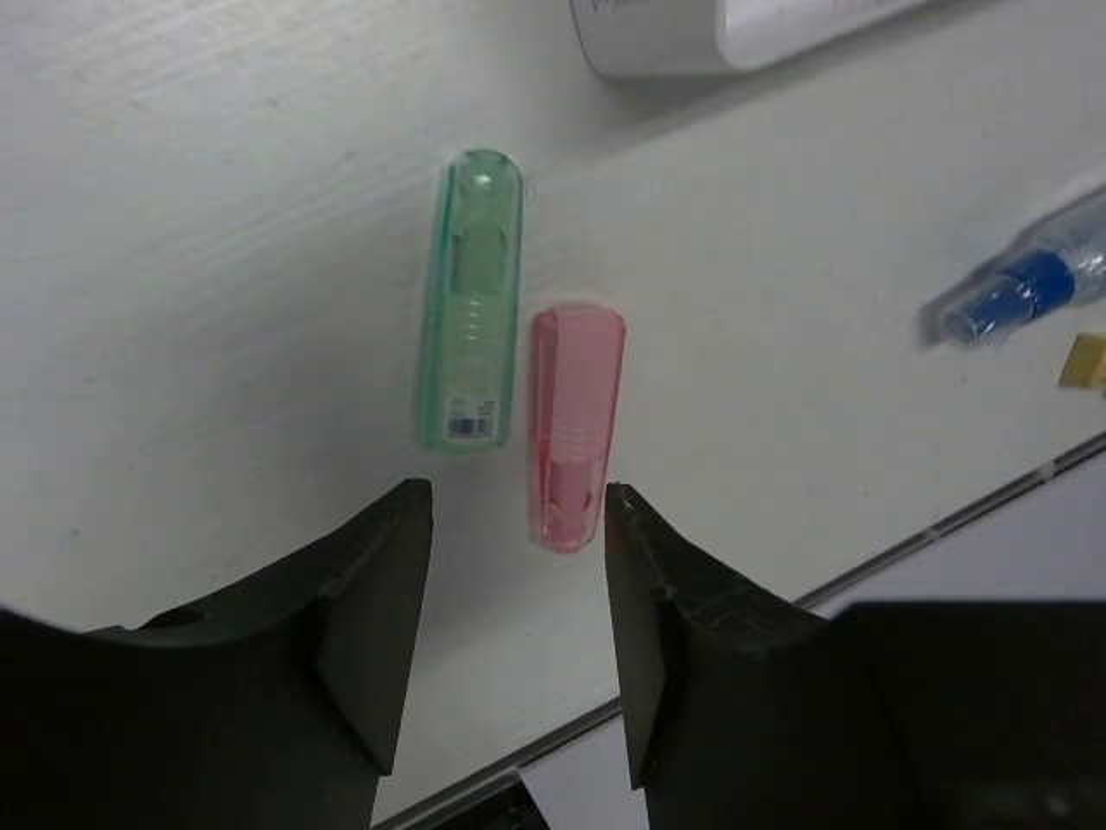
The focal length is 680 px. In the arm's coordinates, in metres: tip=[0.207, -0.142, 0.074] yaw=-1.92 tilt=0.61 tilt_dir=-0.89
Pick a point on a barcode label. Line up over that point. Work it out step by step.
Barcode label: pixel (470, 419)
Where the gripper would land: (460, 414)
Error right in the picture ≈ 0.003 m
Error up in the picture ≈ -0.001 m
Picture right, in the arm's axes = (cos(yaw), sin(yaw)) = (cos(-1.92), sin(-1.92)) = (-0.342, -0.940)
Picture up, in the arm's axes = (-sin(yaw), cos(yaw)) = (0.940, -0.342)
Move = error right × picture right + error up × picture up = 0.003 × (-0.342, -0.940) + (-0.001) × (0.940, -0.342) = (-0.002, -0.002) m
New position = tip + move = (0.207, -0.142) + (-0.002, -0.002) = (0.205, -0.144) m
Distance to move = √((-0.002)² + (-0.002)²) = 0.003 m
Lined up already (within 0.02 m)? 0.003 < 0.02, so yes
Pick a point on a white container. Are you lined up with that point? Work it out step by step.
White container: pixel (635, 38)
Where the gripper would land: (460, 414)
Error right in the picture ≈ 0.037 m
Error up in the picture ≈ 0.094 m
Picture right, in the arm's axes = (cos(yaw), sin(yaw)) = (cos(-1.92), sin(-1.92)) = (-0.342, -0.940)
Picture up, in the arm's axes = (-sin(yaw), cos(yaw)) = (0.940, -0.342)
Move = error right × picture right + error up × picture up = 0.037 × (-0.342, -0.940) + 0.094 × (0.940, -0.342) = (0.076, -0.067) m
New position = tip + move = (0.207, -0.142) + (0.076, -0.067) = (0.283, -0.209) m
Distance to move = √(0.076² + (-0.067)²) = 0.101 m
Lined up (within 0.02 m)? 0.101 ≥ 0.02, so no
